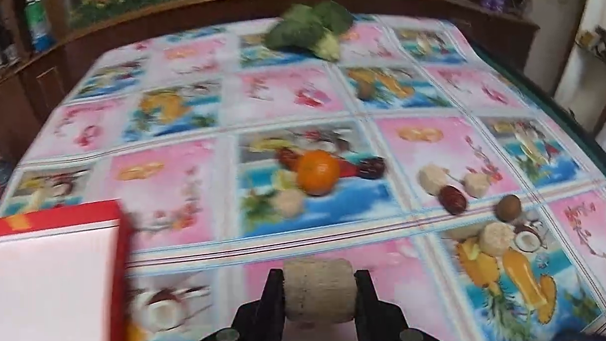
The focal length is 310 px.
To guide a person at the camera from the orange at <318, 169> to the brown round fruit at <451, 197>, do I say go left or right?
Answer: right
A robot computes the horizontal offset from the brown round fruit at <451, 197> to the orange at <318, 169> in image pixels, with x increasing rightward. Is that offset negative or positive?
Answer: negative
